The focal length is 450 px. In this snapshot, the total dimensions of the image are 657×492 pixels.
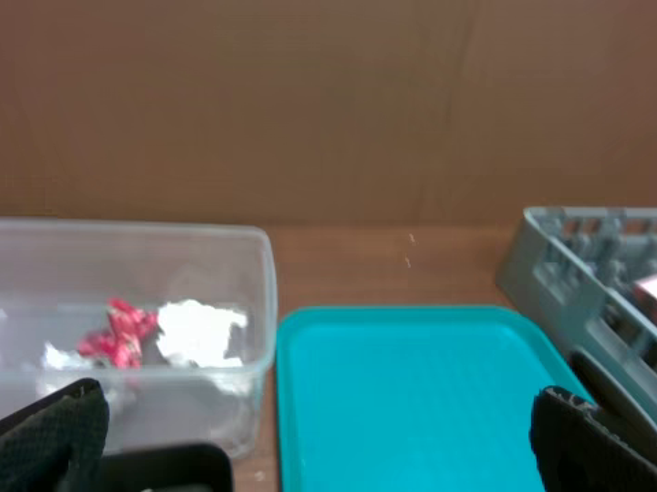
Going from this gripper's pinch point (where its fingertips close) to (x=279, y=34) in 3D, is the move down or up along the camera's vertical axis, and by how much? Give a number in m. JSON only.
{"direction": "up", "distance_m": 0.285}

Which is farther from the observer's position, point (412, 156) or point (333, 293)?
point (412, 156)

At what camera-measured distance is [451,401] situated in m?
0.42

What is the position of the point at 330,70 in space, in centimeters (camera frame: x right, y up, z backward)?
(0.2, 22.1, -55.9)

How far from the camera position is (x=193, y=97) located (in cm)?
54.9

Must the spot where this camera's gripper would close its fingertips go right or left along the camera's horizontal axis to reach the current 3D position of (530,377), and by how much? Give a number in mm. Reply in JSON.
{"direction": "right", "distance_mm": 212}

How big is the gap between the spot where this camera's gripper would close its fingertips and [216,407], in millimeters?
255

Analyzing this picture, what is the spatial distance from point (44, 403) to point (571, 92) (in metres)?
0.73

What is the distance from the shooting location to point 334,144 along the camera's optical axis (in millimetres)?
616

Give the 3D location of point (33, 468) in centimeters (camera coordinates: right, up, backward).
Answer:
(-4.9, -3.7, -7.2)

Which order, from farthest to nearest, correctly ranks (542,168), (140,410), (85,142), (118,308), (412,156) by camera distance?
(542,168) → (412,156) → (85,142) → (118,308) → (140,410)

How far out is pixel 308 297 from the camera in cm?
53.6

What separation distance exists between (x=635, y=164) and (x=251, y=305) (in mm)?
668

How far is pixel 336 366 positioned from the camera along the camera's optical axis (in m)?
0.45

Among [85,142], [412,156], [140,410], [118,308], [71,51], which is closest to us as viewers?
[140,410]

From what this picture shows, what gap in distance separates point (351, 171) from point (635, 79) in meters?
0.43

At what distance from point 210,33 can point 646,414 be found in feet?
1.93

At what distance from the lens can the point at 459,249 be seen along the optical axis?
67.0cm

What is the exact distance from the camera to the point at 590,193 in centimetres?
74.5

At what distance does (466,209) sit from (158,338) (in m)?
0.51

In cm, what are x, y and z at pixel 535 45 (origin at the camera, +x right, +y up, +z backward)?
(27.3, 26.4, -58.6)

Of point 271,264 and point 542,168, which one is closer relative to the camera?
point 271,264

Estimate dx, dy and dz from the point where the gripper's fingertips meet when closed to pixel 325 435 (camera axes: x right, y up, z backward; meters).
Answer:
(-0.001, -0.128, -0.283)

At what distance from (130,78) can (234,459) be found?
0.44 m

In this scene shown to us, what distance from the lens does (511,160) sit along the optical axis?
68.2 cm

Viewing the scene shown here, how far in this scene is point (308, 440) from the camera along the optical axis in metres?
0.37

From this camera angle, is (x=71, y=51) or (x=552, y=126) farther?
(x=552, y=126)
